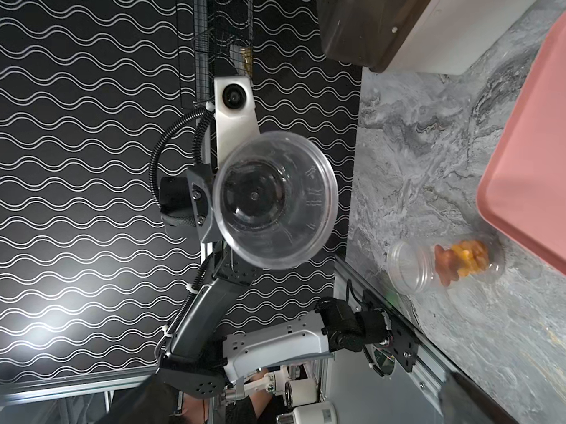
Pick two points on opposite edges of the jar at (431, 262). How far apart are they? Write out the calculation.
Physical size ≈ 14.8 cm
Endpoints: (387, 269), (502, 253)
Size in pixels = √((502 − 387)² + (269 − 253)²) = 116 px
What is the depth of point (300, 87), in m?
0.737
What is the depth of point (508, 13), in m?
0.312
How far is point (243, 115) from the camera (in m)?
0.271
